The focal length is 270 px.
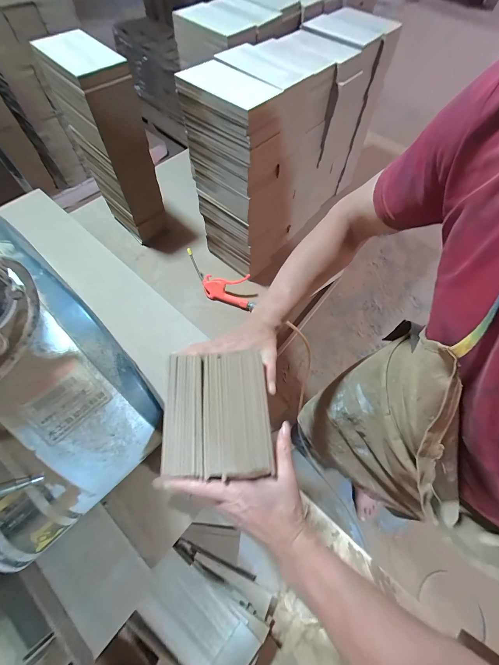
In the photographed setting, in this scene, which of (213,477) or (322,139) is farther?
(322,139)

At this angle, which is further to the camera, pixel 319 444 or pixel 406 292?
pixel 406 292

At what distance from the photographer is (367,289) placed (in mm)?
1631

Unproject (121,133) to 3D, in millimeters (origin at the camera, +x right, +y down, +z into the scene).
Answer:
(-263, -410, 548)

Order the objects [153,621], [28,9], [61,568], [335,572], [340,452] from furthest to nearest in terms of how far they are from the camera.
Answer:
1. [28,9]
2. [340,452]
3. [153,621]
4. [61,568]
5. [335,572]

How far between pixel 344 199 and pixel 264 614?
0.747m

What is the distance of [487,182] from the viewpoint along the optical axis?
7.73 inches

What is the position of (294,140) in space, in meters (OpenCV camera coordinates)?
(0.095, -0.408, 0.564)

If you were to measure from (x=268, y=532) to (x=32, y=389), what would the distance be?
31.9 centimetres

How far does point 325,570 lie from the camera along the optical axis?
0.288m

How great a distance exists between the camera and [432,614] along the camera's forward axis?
0.502 meters

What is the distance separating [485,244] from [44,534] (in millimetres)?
534

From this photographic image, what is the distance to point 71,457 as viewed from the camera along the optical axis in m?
0.309

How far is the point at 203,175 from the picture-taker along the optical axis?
22.62 inches

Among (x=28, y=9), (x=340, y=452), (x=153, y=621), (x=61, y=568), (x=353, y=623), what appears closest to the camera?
(x=353, y=623)

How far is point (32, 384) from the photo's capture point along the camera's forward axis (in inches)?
11.93

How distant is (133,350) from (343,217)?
0.425 metres

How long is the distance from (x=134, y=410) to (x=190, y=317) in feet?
1.201

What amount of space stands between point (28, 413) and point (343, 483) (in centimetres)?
125.6

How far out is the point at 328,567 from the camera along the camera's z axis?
290 millimetres

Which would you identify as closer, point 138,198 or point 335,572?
point 335,572

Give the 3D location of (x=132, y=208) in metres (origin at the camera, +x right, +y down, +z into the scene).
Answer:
(-0.302, -0.321, 0.689)

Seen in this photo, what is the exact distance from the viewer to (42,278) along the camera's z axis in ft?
1.178
